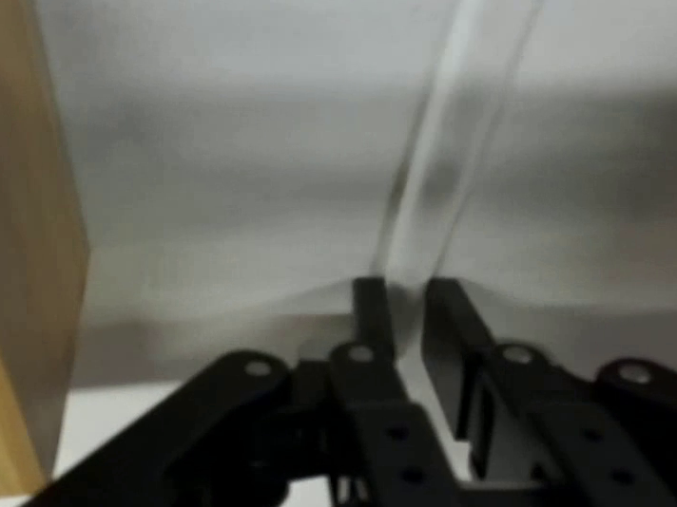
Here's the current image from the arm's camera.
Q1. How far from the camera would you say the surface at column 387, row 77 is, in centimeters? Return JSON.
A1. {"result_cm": 14.0}

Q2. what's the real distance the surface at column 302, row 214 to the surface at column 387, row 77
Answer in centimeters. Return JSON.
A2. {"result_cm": 3.5}

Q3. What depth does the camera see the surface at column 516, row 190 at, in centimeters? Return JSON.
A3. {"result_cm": 16.3}

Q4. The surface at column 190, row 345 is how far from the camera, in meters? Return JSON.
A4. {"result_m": 0.173}

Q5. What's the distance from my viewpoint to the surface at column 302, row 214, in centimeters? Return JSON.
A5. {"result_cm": 15.6}

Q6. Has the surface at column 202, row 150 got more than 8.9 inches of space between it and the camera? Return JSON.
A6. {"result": false}

